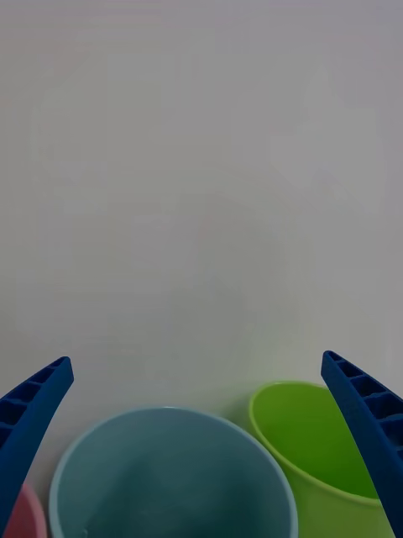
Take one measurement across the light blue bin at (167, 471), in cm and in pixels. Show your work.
Real size ≈ 16.5 cm
Edge pixels: (55, 472), (282, 472)
Size in the image = 282 − 55 = 227 px
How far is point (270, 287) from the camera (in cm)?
35.2
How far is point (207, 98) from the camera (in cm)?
26.7
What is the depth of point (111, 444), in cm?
27.5
